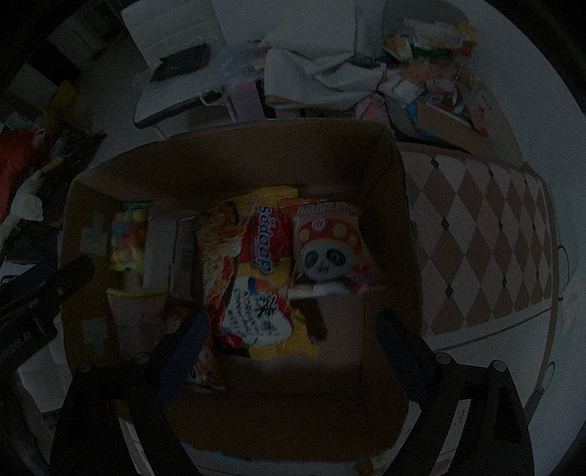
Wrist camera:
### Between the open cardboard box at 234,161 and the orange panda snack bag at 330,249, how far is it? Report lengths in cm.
Estimated: 11.3 centimetres.

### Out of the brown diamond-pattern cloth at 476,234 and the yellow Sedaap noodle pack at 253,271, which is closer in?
The yellow Sedaap noodle pack, by the look of it.

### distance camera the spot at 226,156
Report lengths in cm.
17.7 centimetres.

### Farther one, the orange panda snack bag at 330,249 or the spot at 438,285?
The spot at 438,285 is deeper.

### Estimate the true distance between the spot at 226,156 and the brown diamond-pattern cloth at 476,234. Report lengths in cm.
Somewhere around 31.5 centimetres.

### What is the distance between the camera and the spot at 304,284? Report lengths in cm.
Its depth is about 17.5 centimetres.

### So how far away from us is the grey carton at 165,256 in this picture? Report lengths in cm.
Roughly 21.5 centimetres from the viewpoint.

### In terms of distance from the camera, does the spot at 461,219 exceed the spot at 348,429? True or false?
True

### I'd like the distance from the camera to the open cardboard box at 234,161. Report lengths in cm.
Somewhere near 18.8 centimetres.

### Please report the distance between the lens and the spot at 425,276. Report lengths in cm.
That's 23.1 centimetres.

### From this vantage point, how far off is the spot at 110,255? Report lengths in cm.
Close to 23.3 centimetres.

